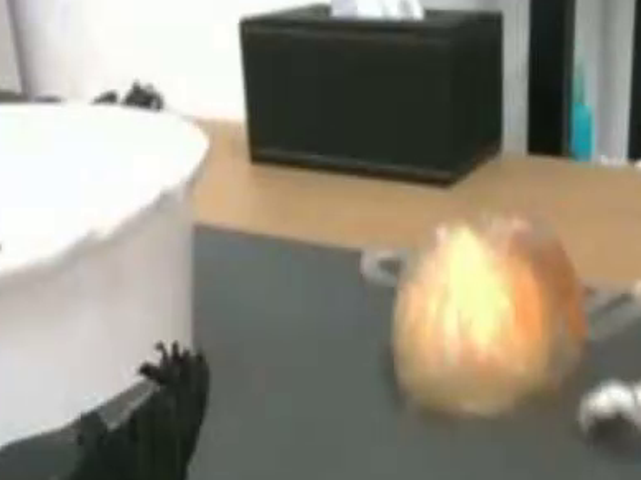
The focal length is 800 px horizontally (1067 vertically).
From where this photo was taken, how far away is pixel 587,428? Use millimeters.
Maybe 323 mm.
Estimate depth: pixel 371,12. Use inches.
Looks like 30.7 in.
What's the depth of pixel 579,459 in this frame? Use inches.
About 12.2 in.
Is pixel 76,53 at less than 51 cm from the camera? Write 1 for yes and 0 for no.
0
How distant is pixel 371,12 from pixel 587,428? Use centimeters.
~50.9 cm
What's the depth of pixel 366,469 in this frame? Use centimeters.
Looks like 32.0 cm.
